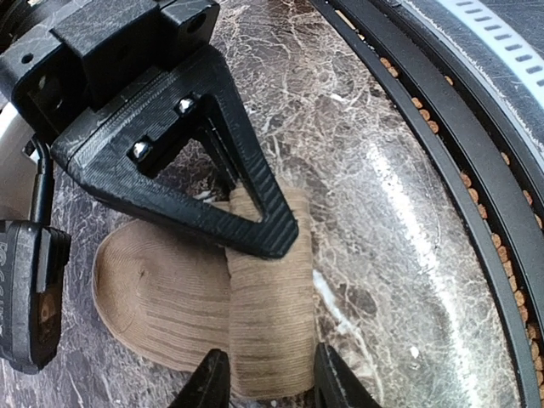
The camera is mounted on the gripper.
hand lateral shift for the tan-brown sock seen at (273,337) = 0.1cm to the right
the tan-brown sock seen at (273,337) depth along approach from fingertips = 1.0cm
